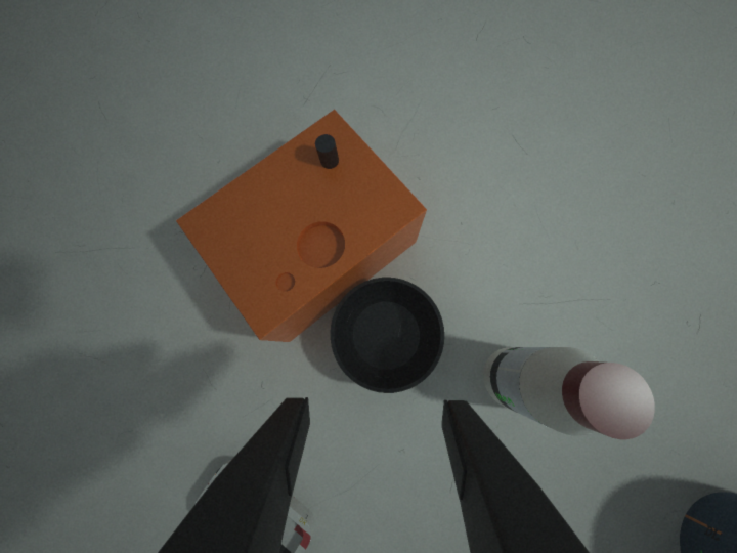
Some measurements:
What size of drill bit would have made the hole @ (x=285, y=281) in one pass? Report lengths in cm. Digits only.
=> 1.2
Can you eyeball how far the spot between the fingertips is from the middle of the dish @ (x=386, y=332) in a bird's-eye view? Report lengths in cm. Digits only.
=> 3.0
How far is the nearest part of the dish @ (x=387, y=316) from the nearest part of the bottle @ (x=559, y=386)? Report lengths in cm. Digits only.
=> 3.8
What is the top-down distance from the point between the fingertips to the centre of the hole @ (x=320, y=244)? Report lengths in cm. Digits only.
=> 8.8
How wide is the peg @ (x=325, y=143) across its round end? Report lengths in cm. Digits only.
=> 1.2
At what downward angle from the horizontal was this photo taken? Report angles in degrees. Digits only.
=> 77
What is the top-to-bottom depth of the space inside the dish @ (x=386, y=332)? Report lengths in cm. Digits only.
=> 3.0
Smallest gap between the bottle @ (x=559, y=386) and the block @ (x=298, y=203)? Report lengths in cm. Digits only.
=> 10.3
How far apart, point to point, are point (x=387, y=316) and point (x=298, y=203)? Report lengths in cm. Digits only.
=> 10.6
